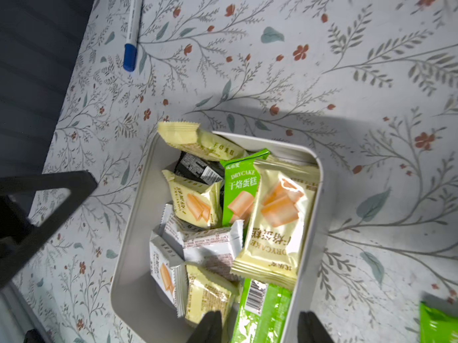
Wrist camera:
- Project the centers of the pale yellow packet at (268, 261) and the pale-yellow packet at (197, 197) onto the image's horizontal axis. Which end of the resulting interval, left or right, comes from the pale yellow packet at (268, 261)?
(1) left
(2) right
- 2
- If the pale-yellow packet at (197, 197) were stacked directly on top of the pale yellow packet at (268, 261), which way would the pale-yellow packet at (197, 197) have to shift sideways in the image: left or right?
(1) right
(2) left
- 1
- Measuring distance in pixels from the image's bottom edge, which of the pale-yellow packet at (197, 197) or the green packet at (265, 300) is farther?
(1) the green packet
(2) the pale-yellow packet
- 2
